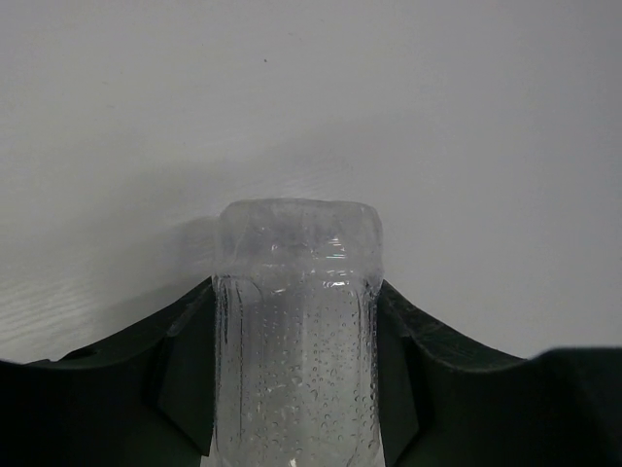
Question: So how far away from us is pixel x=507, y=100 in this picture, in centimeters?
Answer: It's 23.8 cm away.

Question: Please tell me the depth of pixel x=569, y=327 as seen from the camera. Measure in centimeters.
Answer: Approximately 24.6 cm.

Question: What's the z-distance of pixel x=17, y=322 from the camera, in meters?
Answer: Roughly 0.132 m.

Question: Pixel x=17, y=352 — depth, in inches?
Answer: Roughly 5.2 in.

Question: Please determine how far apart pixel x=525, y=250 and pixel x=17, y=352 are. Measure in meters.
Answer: I get 0.258 m.

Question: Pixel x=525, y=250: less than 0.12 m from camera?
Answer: nope

